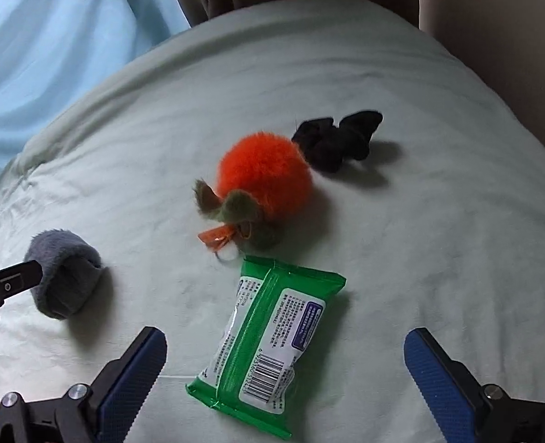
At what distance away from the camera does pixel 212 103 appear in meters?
0.315

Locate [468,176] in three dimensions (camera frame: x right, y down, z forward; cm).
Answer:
(16.1, -4.1, 19.2)

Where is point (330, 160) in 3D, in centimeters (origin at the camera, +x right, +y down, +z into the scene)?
(4.5, -4.8, 21.6)

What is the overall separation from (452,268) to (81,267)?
30.0 centimetres

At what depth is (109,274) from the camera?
236 millimetres

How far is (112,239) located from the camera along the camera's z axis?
0.835ft

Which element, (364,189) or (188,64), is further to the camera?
(188,64)

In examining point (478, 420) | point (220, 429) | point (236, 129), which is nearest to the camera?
point (478, 420)

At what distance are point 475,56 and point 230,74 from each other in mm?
483

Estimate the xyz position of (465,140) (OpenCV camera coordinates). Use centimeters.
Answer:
(17.6, -7.9, 20.9)

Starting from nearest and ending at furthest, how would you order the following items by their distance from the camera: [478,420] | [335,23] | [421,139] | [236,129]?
[478,420] < [421,139] < [236,129] < [335,23]

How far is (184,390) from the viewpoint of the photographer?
0.563 ft

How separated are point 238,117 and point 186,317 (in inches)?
8.16

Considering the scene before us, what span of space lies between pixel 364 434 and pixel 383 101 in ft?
0.944

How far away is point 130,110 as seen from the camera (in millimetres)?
365

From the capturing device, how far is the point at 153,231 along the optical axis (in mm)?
245

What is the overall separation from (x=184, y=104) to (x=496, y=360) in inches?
16.12

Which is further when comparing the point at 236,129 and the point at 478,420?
the point at 236,129

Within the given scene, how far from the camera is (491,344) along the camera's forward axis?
0.428 feet

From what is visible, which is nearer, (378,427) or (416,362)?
(416,362)

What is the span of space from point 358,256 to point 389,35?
1.080 ft

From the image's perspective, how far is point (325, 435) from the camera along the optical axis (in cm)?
13.7

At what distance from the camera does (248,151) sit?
7.32 inches
